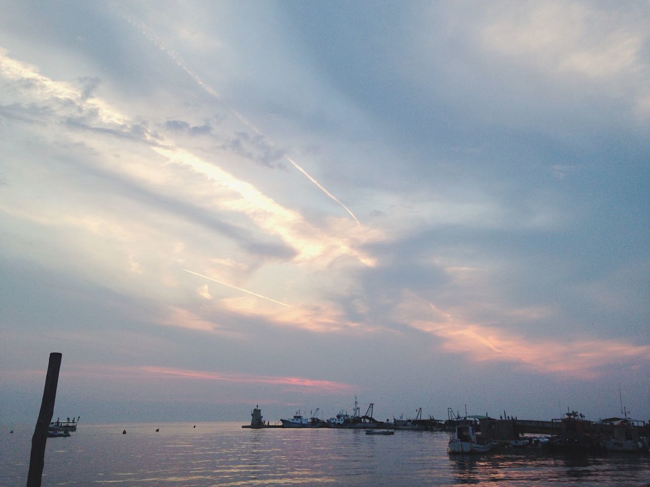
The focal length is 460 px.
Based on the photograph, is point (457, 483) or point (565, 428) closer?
point (457, 483)

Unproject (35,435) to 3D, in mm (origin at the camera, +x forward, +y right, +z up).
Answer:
(22500, -13998, -9304)

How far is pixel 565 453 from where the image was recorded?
251 ft

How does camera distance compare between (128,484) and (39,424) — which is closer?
(39,424)

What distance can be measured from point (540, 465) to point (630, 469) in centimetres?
1005

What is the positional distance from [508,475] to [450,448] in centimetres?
2437

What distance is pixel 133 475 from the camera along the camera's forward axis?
5209 centimetres

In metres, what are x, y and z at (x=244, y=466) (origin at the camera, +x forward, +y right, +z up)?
(60.06, -10.40, -28.90)

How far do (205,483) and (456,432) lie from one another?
150 feet

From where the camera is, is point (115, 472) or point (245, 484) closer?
point (245, 484)

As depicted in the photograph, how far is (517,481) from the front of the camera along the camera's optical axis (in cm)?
4597

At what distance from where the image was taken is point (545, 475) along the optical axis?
49.8 meters

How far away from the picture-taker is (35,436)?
22656 mm

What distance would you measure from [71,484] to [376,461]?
39.1 meters

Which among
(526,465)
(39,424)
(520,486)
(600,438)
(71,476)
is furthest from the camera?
(600,438)

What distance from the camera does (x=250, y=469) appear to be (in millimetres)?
57344

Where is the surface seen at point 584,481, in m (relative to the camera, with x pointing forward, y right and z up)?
(44.38, 24.80, -22.76)

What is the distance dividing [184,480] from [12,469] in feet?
90.5

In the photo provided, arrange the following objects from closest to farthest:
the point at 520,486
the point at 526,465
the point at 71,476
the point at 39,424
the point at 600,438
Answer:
the point at 39,424 < the point at 520,486 < the point at 71,476 < the point at 526,465 < the point at 600,438

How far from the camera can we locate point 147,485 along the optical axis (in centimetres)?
4469

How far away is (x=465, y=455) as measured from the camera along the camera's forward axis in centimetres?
7369

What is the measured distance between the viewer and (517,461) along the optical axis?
2549 inches

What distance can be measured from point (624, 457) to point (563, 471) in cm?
2379
